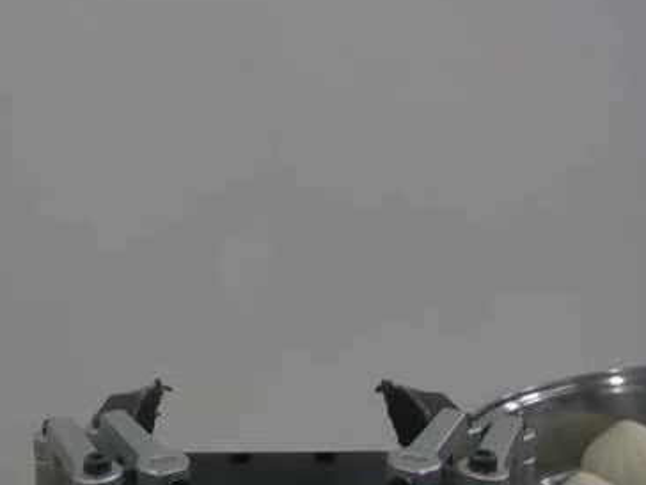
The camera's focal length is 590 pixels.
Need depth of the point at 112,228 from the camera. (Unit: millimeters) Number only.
645
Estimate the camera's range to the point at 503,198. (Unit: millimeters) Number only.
686
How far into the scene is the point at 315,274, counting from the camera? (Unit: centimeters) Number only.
66.7
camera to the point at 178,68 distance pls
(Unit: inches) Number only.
25.5
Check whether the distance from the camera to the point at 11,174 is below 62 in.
yes
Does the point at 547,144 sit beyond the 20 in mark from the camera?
yes
